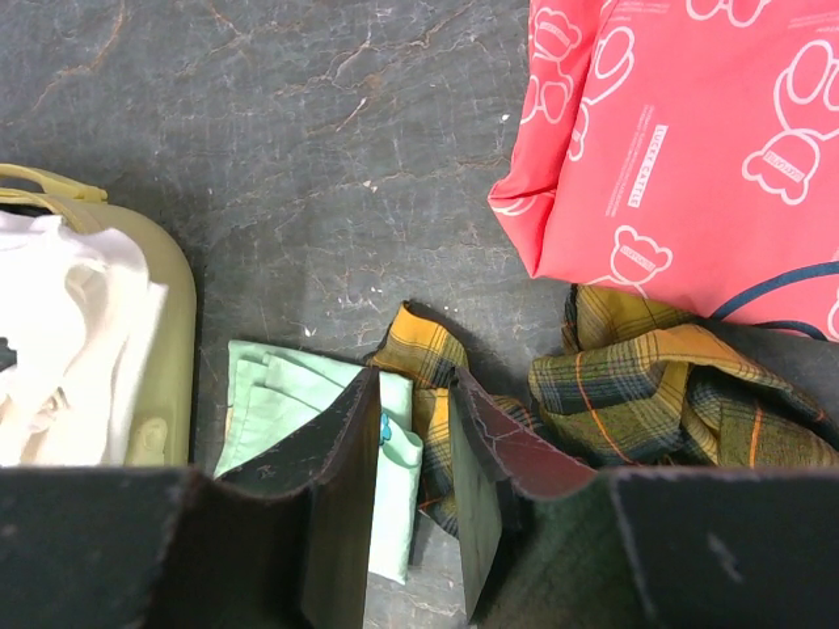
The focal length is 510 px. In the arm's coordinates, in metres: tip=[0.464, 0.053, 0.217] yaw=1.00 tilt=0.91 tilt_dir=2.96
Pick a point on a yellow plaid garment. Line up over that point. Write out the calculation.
Yellow plaid garment: pixel (645, 387)
Where the gripper would land: (550, 322)
Error right in the image ≈ 0.060 m
Error up in the image ≈ -0.023 m
Image right, in the arm's axes = (cos(yaw), sin(yaw)) = (cos(1.00), sin(1.00)) = (0.540, 0.841)
Image up, in the arm's axes = (-sin(yaw), cos(yaw)) = (-0.841, 0.540)
Move = error right × image right + error up × image up = 0.060 × (0.540, 0.841) + (-0.023) × (-0.841, 0.540) = (0.052, 0.038) m
Target = tip + move = (0.464, 0.053) + (0.052, 0.038) = (0.516, 0.091) m
Distance to move = √(0.052² + 0.038²) = 0.064 m
Lined up before the move (within 0.02 m)? 0.064 ≥ 0.02, so no
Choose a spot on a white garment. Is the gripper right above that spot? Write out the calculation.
White garment: pixel (80, 295)
Where the gripper would land: (550, 322)
Error right in the image ≈ -0.278 m
Error up in the image ≈ 0.018 m
Image right, in the arm's axes = (cos(yaw), sin(yaw)) = (cos(1.00), sin(1.00)) = (0.540, 0.841)
Image up, in the arm's axes = (-sin(yaw), cos(yaw)) = (-0.841, 0.540)
Move = error right × image right + error up × image up = -0.278 × (0.540, 0.841) + 0.018 × (-0.841, 0.540) = (-0.165, -0.224) m
Target = tip + move = (0.464, 0.053) + (-0.165, -0.224) = (0.299, -0.171) m
Distance to move = √((-0.165)² + (-0.224)²) = 0.278 m
Lined up (within 0.02 m)? 0.278 ≥ 0.02, so no
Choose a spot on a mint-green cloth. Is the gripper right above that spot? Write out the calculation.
Mint-green cloth: pixel (281, 387)
Where the gripper would land: (550, 322)
Error right in the image ≈ -0.214 m
Error up in the image ≈ -0.060 m
Image right, in the arm's axes = (cos(yaw), sin(yaw)) = (cos(1.00), sin(1.00)) = (0.540, 0.841)
Image up, in the arm's axes = (-sin(yaw), cos(yaw)) = (-0.841, 0.540)
Move = error right × image right + error up × image up = -0.214 × (0.540, 0.841) + (-0.060) × (-0.841, 0.540) = (-0.065, -0.212) m
Target = tip + move = (0.464, 0.053) + (-0.065, -0.212) = (0.399, -0.159) m
Distance to move = √((-0.065)² + (-0.212)²) = 0.222 m
Lined up (within 0.02 m)? 0.222 ≥ 0.02, so no
